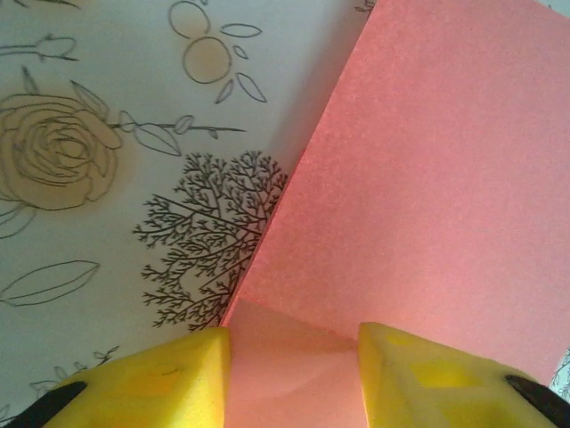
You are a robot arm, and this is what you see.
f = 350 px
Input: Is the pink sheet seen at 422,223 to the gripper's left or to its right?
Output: Pretty sure it's right.
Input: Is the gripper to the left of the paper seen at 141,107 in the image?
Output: nope
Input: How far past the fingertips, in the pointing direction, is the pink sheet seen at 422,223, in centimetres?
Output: 3.2 cm along the approach axis.
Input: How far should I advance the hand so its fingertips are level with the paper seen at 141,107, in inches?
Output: Around 0.7 in forward.
